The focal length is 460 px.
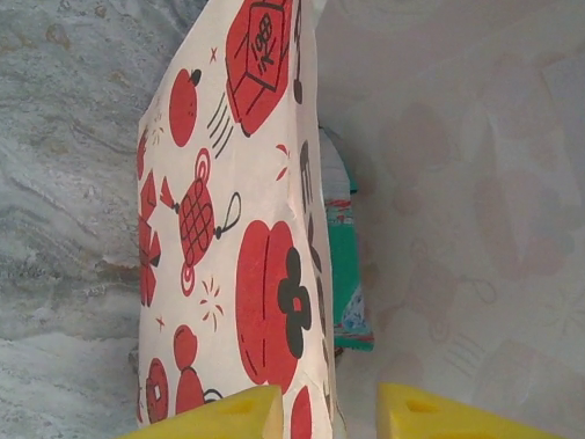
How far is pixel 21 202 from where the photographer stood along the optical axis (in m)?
0.282

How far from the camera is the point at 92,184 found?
301 millimetres

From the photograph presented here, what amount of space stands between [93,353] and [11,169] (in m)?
0.122

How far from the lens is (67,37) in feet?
1.006

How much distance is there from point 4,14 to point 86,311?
0.619 ft

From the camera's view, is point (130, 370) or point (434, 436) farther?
point (130, 370)

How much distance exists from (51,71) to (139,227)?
11.5cm

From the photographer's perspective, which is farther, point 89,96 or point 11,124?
point 89,96

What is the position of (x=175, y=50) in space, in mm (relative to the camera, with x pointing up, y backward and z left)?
(123, -340, 85)

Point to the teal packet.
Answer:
(344,271)

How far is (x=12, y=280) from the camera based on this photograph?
27.4cm

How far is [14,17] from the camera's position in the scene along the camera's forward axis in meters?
0.294

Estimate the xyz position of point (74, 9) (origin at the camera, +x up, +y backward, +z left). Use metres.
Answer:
(0.138, -0.311, 0.143)

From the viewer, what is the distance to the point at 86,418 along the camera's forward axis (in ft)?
0.920

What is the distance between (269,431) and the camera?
0.242 feet

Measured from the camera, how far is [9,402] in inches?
10.42

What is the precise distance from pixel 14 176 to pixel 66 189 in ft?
0.093
